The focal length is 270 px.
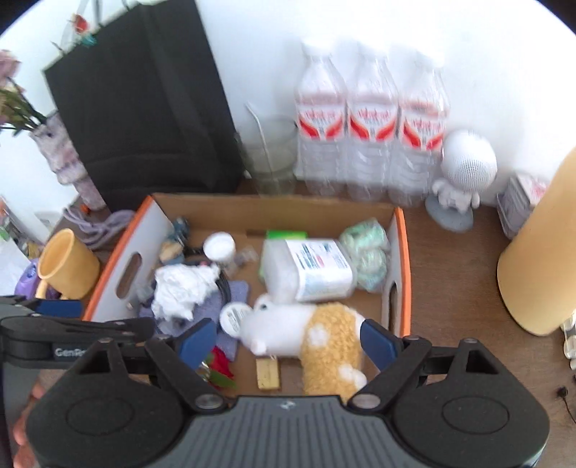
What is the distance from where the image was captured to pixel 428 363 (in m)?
0.079

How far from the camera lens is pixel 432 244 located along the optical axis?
1.073ft

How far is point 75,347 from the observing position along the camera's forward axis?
4.30 inches

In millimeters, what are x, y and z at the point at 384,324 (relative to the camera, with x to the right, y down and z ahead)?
(100, 68, 263)

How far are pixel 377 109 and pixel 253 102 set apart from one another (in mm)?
180

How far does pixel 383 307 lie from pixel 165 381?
0.820 ft

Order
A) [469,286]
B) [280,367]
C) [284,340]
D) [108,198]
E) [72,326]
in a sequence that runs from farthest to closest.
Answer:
[108,198] → [469,286] → [280,367] → [284,340] → [72,326]

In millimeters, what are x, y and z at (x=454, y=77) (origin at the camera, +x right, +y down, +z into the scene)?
(205, -225, 226)

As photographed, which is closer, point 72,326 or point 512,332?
point 72,326

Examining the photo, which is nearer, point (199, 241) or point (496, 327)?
point (496, 327)

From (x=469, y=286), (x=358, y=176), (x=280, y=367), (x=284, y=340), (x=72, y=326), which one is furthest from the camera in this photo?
(x=358, y=176)

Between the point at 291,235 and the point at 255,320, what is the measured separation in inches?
4.96

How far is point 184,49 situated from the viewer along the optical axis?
0.218 m

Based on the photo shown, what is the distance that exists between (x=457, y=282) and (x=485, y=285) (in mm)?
45

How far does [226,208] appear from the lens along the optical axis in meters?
0.332

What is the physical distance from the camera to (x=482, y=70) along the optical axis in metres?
0.200

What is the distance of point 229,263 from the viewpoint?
13.08 inches

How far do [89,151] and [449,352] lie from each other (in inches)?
19.45

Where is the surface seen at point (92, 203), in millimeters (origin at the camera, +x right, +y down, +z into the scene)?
(-421, -118, 453)

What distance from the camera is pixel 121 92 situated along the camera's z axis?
0.228 metres

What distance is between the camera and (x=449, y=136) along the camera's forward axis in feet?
0.907

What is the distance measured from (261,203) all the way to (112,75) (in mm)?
255
